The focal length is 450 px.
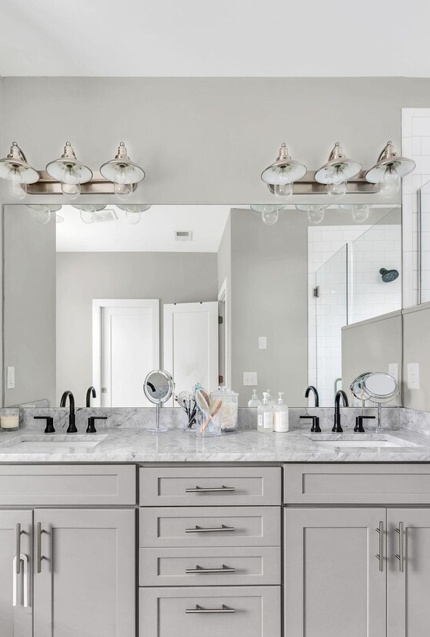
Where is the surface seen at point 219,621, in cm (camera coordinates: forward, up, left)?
(165, -115, -2)

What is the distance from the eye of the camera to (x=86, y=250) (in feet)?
7.73

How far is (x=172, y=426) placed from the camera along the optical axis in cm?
231

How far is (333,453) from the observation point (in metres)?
1.70

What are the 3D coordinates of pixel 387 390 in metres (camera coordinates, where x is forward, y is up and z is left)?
(2.27, -0.36, -0.87)

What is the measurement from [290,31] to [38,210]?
1498mm

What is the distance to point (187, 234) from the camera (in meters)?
2.40

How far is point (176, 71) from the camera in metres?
2.38

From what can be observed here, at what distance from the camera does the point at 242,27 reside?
209cm

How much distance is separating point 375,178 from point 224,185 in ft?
2.52

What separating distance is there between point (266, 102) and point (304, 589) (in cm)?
230

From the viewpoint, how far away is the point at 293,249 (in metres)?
2.40

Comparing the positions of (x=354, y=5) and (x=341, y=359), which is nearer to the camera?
(x=354, y=5)

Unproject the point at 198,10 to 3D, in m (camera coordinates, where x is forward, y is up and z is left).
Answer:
(1.99, 1.33, 0.07)

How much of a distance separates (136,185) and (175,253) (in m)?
0.40

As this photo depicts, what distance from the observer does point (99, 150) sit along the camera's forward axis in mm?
2395

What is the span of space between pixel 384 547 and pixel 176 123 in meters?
2.20

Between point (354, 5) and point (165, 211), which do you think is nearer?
point (354, 5)

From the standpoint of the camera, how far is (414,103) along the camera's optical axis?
2.43 m

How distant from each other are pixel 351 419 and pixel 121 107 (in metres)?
2.04
